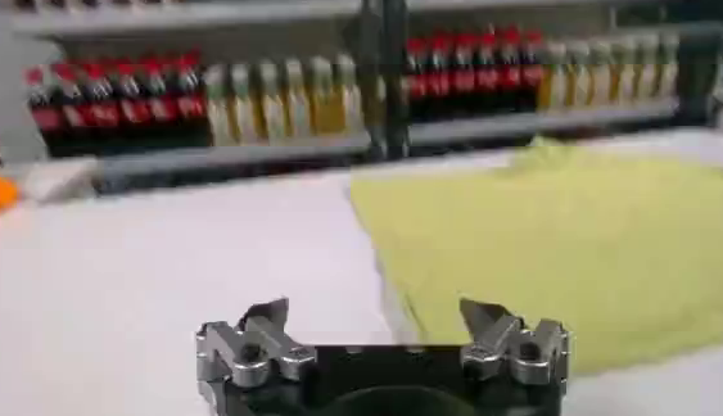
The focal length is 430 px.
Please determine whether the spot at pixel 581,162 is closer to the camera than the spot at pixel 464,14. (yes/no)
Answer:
yes
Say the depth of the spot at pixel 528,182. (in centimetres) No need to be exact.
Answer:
about 60 cm
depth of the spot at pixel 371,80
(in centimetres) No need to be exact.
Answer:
about 110 cm
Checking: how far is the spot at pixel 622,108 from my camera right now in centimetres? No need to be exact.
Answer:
about 130 cm
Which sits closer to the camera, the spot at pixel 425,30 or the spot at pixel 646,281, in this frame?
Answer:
the spot at pixel 646,281
